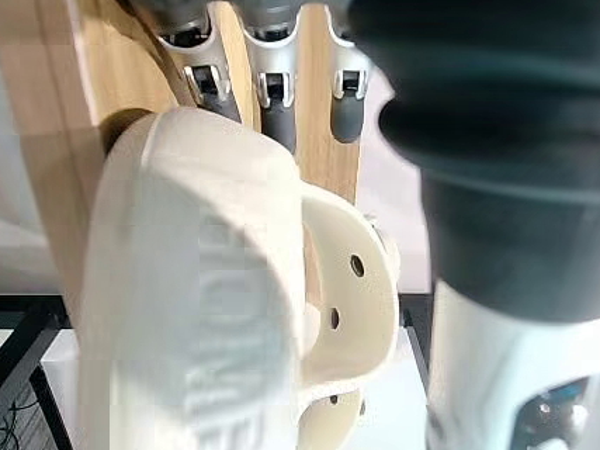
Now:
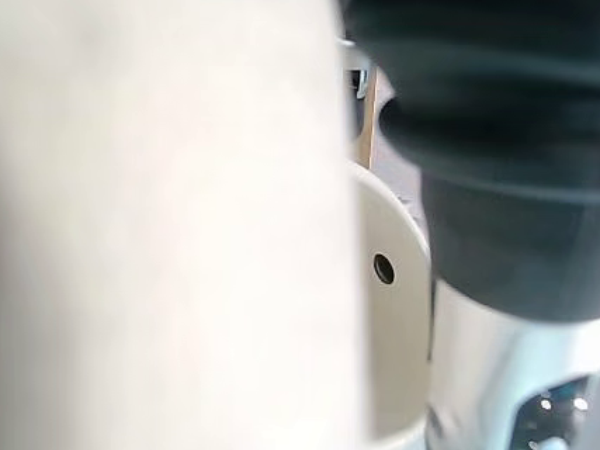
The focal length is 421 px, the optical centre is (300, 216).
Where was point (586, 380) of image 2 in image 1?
on the gripper
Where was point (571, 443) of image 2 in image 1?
on the gripper
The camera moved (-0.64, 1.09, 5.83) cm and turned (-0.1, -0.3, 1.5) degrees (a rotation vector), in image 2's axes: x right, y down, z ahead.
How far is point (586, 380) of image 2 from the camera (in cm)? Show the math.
In image 1: it moves with the camera, so can't triangulate
Estimated depth ≈ 8.7 cm
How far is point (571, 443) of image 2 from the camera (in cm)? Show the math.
In image 1: it moves with the camera, so can't triangulate
Estimated depth ≈ 9.0 cm
